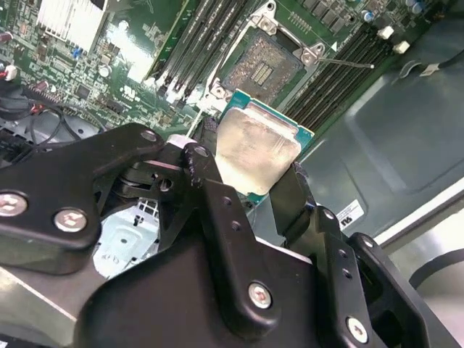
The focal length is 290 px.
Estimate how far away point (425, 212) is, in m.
0.16
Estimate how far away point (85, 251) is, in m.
0.06
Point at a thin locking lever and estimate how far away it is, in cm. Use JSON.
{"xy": [347, 64], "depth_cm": 25.7}
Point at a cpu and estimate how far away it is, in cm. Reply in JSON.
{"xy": [257, 149], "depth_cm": 14.3}
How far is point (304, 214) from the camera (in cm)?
12.3
